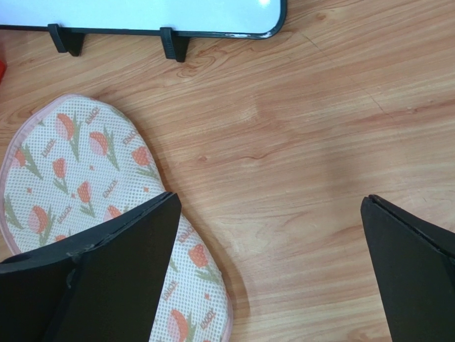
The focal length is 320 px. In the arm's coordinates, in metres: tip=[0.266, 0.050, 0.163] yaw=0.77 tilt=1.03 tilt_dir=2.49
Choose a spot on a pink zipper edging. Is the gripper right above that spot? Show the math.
Pink zipper edging: pixel (24, 130)
Spot straight below the gripper: (312, 201)
Gap right in the image ≈ -0.310 m
Gap up in the image ≈ 0.079 m
Image right, in the arm's axes = (cos(yaw), sin(yaw)) = (cos(0.77), sin(0.77)) = (0.718, 0.696)
Image up, in the arm's axes = (-sin(yaw), cos(yaw)) = (-0.696, 0.718)
Move = gap right × image right + gap up × image up = -0.310 × (0.718, 0.696) + 0.079 × (-0.696, 0.718) = (-0.278, -0.159) m
New position = tip + move = (0.266, 0.050) + (-0.278, -0.159) = (-0.012, -0.109) m
Distance to move = √((-0.278)² + (-0.159)²) = 0.320 m
Lined up (within 0.02 m)? 0.320 ≥ 0.02, so no
